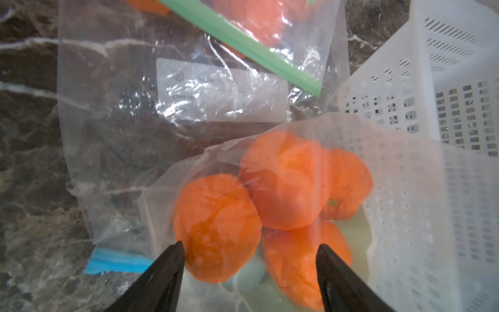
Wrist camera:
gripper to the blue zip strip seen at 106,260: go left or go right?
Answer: left
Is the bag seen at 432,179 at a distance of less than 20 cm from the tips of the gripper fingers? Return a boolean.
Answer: true
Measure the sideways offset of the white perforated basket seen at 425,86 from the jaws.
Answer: right by 12.9 cm
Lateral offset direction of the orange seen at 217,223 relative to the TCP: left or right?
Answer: left
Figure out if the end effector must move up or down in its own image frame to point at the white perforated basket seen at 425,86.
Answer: up
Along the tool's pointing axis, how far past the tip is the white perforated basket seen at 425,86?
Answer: about 7.1 cm
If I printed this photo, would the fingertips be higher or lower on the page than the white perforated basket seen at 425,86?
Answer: lower
